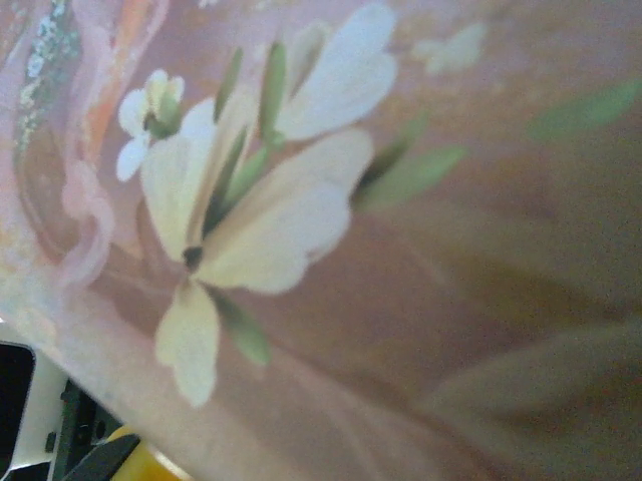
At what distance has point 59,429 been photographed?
14.3cm

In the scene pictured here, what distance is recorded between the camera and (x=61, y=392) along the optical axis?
14.3cm

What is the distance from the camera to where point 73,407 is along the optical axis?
14.0 cm

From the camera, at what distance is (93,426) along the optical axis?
14.2cm

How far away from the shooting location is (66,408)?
144 mm

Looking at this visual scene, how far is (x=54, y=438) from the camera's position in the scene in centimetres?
14.1
